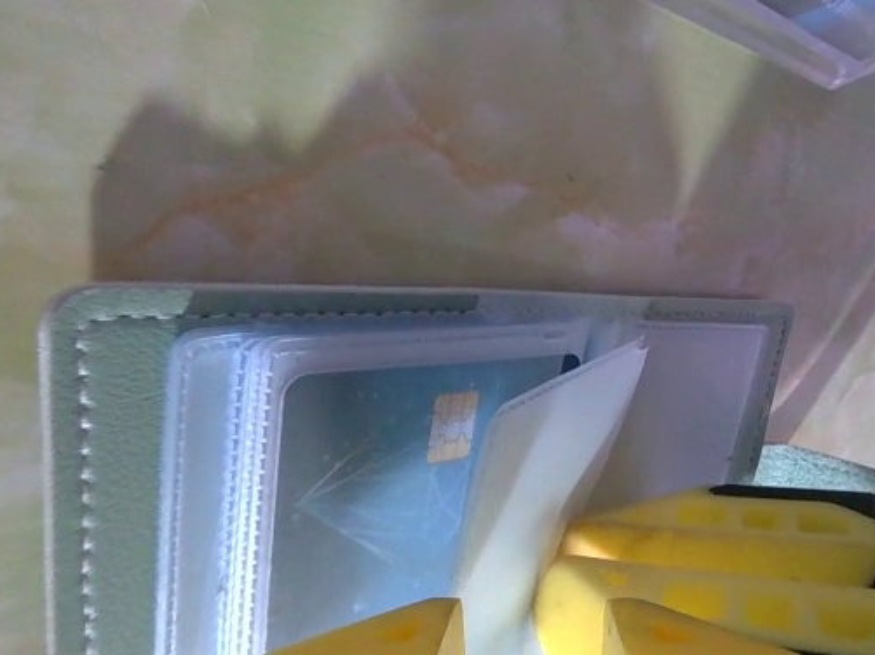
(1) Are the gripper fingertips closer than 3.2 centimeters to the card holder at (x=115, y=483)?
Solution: no
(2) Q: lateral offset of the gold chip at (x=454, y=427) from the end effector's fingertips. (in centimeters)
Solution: left by 1.2 centimeters
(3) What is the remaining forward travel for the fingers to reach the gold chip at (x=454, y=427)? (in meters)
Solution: approximately 0.016 meters
